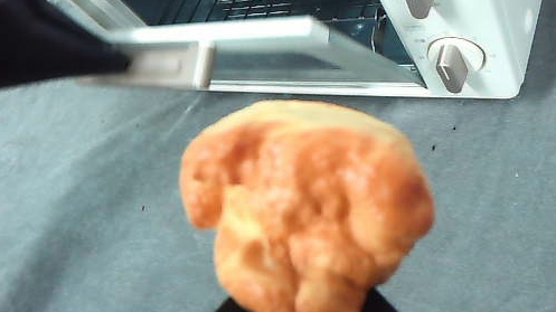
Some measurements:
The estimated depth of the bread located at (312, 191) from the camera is 0.084m.
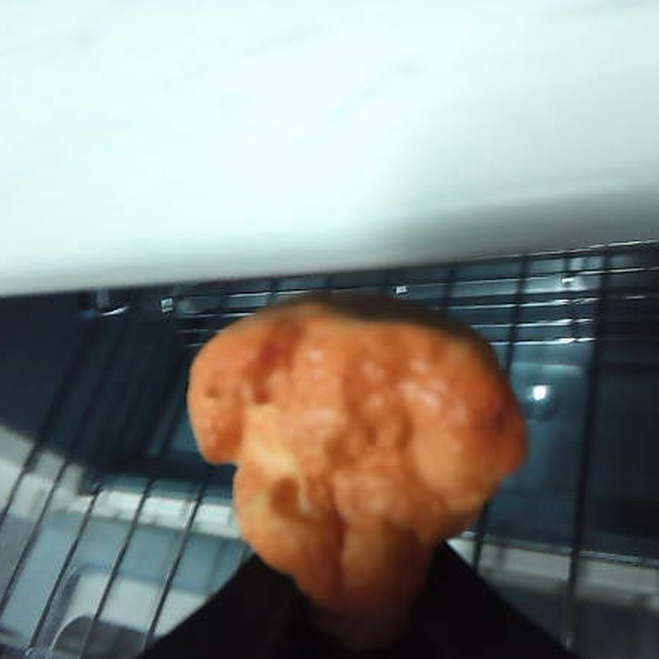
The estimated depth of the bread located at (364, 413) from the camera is 0.081m.
